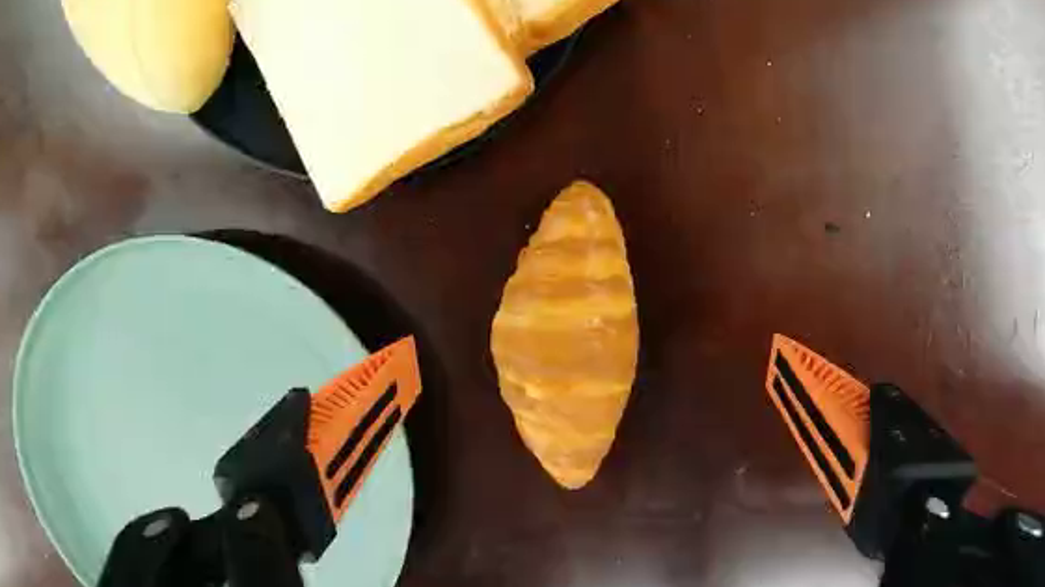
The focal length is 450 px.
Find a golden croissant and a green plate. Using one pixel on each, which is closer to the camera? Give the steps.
Golden croissant: pixel (565, 323), depth ≈ 18.6 cm
Green plate: pixel (159, 349), depth ≈ 25.1 cm
Depths: 18.6 < 25.1
Closer to the camera: golden croissant
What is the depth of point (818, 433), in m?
0.142
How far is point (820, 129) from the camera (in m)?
0.206
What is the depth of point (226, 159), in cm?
24.1
